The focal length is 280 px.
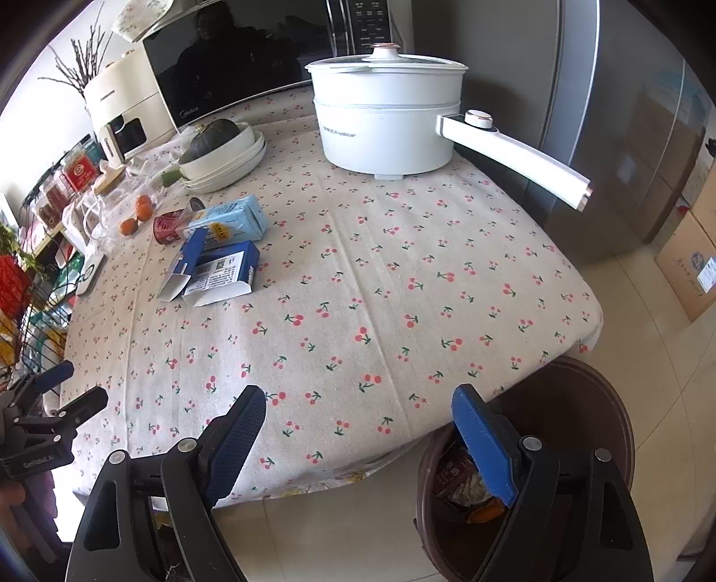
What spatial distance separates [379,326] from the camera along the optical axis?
239 millimetres

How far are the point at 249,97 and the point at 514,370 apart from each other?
23.51 inches

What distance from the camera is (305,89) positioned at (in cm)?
41.9

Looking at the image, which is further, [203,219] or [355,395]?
[203,219]

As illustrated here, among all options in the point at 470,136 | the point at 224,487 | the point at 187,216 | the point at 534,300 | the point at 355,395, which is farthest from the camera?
the point at 187,216

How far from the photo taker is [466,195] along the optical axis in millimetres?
337

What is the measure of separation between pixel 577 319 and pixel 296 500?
530 millimetres

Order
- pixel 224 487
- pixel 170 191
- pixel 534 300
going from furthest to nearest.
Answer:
pixel 170 191 > pixel 534 300 > pixel 224 487

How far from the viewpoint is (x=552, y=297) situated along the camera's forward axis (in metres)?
0.24

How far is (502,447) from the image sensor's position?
6.6cm

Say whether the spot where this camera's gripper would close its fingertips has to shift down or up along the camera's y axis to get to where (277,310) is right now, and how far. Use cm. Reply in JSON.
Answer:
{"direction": "up", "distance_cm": 4.2}

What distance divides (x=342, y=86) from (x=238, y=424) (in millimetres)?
362

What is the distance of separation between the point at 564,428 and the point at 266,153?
692mm

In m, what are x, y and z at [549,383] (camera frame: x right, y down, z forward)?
(0.226, 0.081, 0.266)

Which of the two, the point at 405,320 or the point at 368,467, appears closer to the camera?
the point at 405,320

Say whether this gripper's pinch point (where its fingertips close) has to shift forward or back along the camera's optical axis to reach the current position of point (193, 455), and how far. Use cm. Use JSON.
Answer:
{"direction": "back", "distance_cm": 6.8}

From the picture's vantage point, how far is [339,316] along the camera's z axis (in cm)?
24.9

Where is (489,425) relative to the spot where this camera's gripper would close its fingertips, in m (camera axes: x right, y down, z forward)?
(0.041, 0.000, -0.051)

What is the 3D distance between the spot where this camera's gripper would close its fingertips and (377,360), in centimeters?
9.3

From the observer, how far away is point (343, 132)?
0.31 metres

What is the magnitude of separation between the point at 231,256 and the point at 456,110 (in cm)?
35.4

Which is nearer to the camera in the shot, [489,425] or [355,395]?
[489,425]

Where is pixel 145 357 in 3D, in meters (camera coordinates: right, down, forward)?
(-0.256, 0.050, 0.254)

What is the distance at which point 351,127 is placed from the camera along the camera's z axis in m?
0.30

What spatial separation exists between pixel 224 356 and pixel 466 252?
0.898 feet

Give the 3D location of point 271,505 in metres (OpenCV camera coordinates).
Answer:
(-0.171, 0.368, 0.422)

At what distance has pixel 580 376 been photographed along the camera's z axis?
8.90 inches
